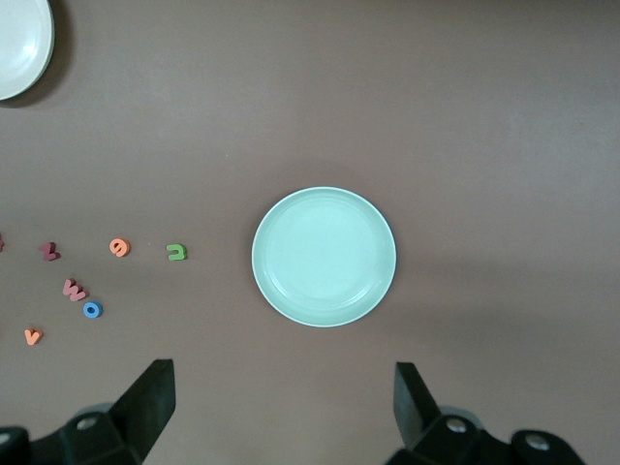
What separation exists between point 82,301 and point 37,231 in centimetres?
12.4

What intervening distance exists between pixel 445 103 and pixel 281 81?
0.219 metres

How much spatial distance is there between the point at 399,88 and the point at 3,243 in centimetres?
62.1

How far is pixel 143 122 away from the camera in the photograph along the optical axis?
51.7 cm

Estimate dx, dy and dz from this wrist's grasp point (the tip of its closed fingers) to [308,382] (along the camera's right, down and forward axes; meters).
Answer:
(0.005, 0.169, 0.414)

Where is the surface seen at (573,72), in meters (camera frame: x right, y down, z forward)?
(0.338, -0.209, 0.479)

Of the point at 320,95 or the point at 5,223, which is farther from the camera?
the point at 5,223

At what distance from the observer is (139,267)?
1.827ft

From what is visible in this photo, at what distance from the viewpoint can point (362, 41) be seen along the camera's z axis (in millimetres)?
484

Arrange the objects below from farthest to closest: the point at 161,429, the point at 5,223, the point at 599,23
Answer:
1. the point at 5,223
2. the point at 599,23
3. the point at 161,429

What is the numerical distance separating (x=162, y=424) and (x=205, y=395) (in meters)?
0.506

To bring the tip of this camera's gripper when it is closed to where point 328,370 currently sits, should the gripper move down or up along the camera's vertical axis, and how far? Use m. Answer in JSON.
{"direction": "down", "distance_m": 0.149}

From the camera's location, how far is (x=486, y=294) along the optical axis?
538mm

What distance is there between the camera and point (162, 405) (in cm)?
13.8

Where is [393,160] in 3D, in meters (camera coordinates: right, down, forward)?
(0.111, -0.100, 0.510)

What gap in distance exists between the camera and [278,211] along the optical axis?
51.3 cm

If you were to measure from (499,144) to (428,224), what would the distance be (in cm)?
14.0

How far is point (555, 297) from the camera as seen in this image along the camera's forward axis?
534 millimetres

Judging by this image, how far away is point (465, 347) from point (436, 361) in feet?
0.157

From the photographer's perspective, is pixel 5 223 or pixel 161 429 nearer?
pixel 161 429

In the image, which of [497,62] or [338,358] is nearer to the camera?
[497,62]

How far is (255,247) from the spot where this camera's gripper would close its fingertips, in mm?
362

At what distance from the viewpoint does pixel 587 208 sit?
51.0cm

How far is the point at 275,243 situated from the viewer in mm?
531

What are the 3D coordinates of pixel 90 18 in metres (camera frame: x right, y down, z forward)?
(-0.296, -0.288, 0.496)

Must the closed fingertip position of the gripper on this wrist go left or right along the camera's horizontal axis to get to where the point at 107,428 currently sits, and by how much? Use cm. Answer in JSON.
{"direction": "left", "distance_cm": 4.8}

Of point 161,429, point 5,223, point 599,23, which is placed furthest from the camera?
point 5,223
